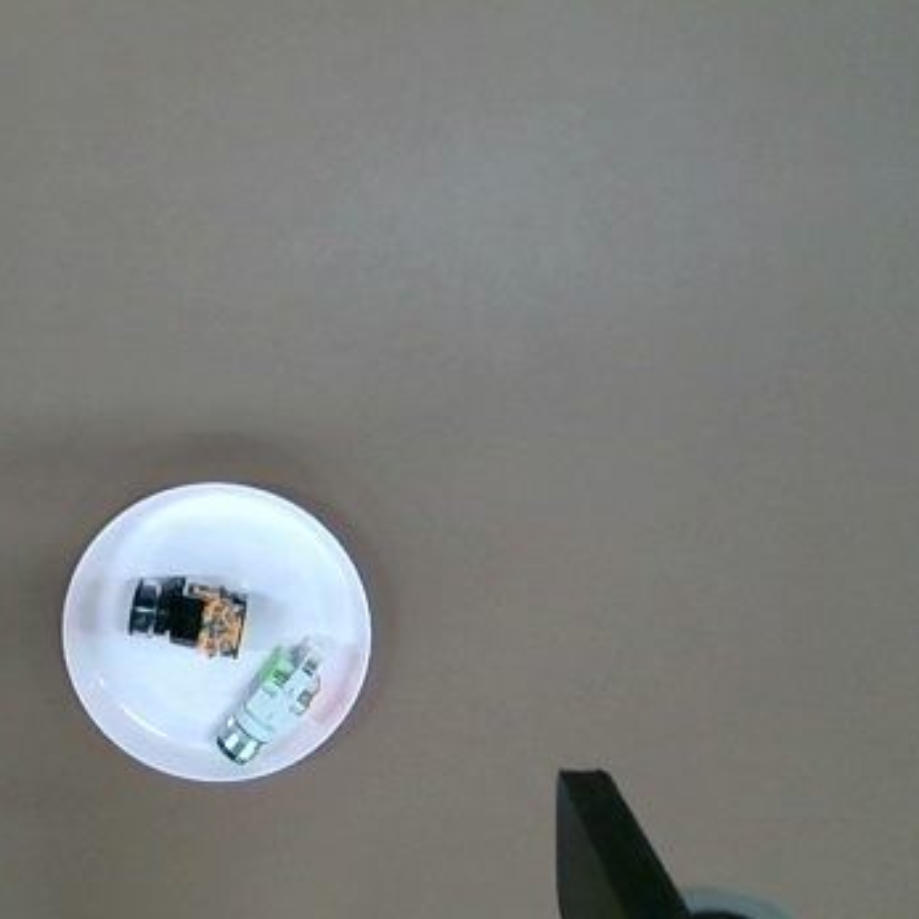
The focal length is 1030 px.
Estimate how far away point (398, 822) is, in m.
0.64
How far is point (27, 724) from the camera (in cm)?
63.3
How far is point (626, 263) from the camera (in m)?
0.60
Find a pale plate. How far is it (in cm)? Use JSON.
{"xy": [152, 695], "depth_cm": 62.5}
